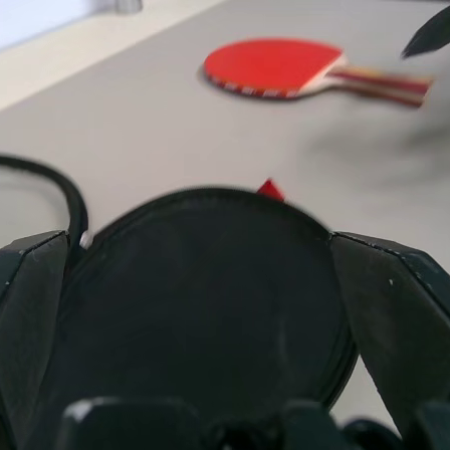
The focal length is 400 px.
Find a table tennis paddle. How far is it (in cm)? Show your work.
Location: (262, 67)
Endpoints: (204, 64), (427, 76)
Apparent span = √((427 - 204)² + (76 - 64)²) = 223 px
Real span ≈ 24.7 cm
Depth = focal length · real span / apparent span = 400 · 24.7 / 223 = 44.3 cm
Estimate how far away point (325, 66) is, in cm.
44.2
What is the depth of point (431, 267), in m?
0.073
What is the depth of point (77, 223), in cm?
29.2
